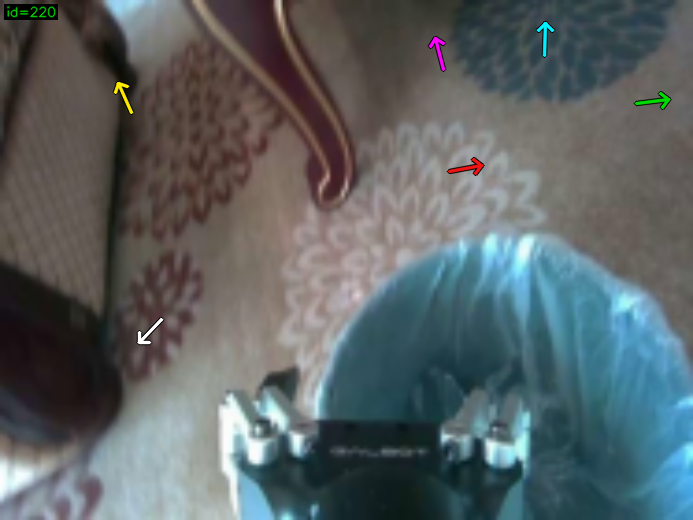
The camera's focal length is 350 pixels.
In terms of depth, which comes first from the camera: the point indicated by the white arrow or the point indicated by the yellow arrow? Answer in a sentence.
Of the point indicated by the white arrow and the point indicated by the yellow arrow, the shallower in depth is the point indicated by the white arrow.
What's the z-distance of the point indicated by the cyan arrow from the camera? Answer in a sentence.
The point indicated by the cyan arrow appears at a camera distance of 642 millimeters.
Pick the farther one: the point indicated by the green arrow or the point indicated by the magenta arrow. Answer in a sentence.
As for the point indicated by the green arrow and the point indicated by the magenta arrow, the farther away is the point indicated by the magenta arrow.
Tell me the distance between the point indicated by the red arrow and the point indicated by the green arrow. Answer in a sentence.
Between the point indicated by the red arrow and the point indicated by the green arrow, the distance is 265 millimeters.
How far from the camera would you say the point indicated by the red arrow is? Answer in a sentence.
The depth of the point indicated by the red arrow is 571 millimeters.
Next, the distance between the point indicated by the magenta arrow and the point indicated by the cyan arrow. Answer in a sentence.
Going straight from the point indicated by the magenta arrow to the point indicated by the cyan arrow covers 199 millimeters.
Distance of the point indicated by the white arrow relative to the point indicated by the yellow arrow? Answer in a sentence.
The distance of the point indicated by the yellow arrow from the point indicated by the white arrow is about 620 millimeters.
